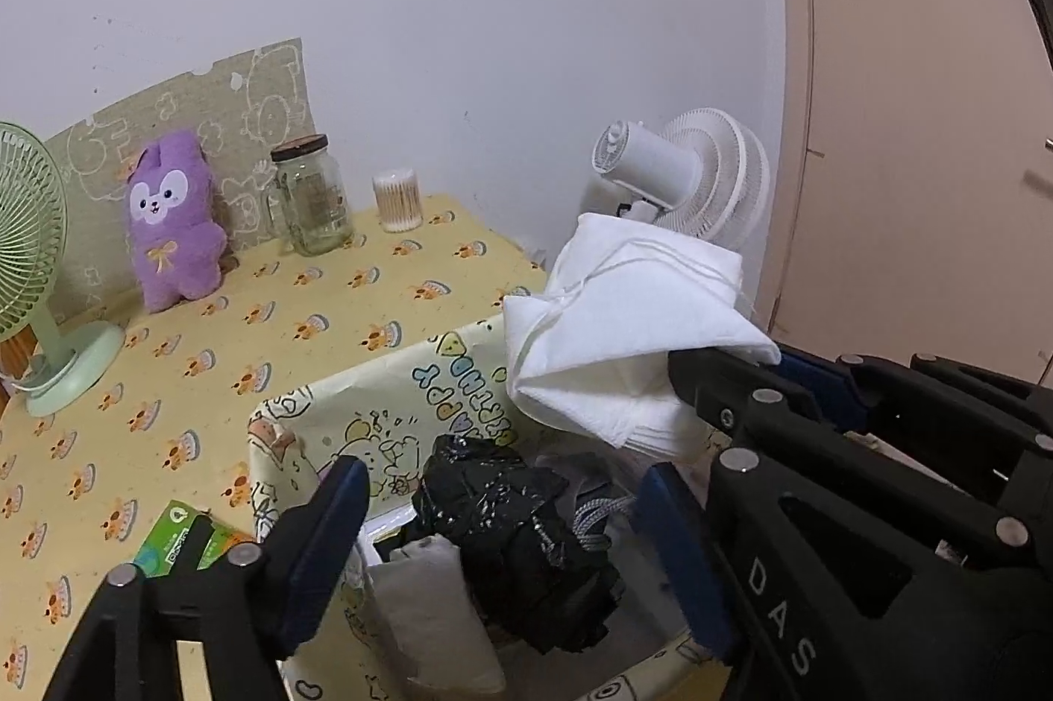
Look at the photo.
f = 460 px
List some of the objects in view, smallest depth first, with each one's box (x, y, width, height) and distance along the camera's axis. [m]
- black plastic bag: [403, 435, 216, 218]; 0.143 m
- green packet: [133, 501, 120, 76]; 0.174 m
- purple plush toy: [128, 130, 99, 182]; 0.440 m
- glass jar: [263, 134, 90, 122]; 0.483 m
- cotton swab container: [373, 168, 51, 64]; 0.535 m
- white fan: [592, 108, 178, 142]; 0.621 m

